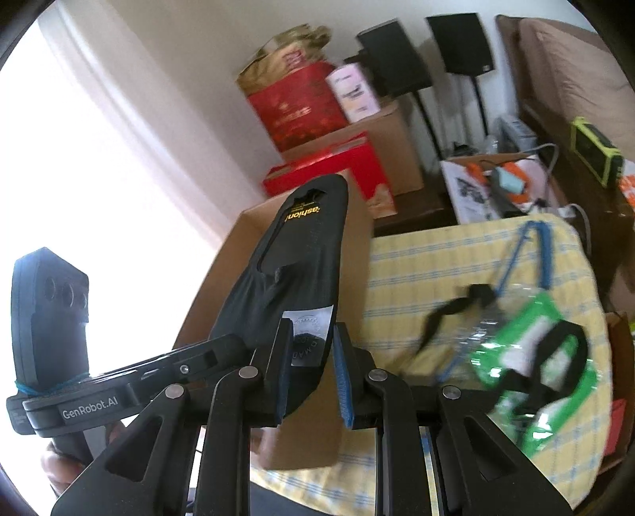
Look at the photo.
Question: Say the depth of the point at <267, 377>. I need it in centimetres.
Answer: Estimated at 7.7 centimetres.

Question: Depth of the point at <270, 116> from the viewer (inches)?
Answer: It's 23.8 inches away.

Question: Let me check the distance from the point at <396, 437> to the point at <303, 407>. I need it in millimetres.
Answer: My estimate is 154 millimetres.

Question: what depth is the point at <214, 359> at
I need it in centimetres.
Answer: Approximately 12.5 centimetres.

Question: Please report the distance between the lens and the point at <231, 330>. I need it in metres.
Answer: The point at <231, 330> sits about 0.156 metres away.

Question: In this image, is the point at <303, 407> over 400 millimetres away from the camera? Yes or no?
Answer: No

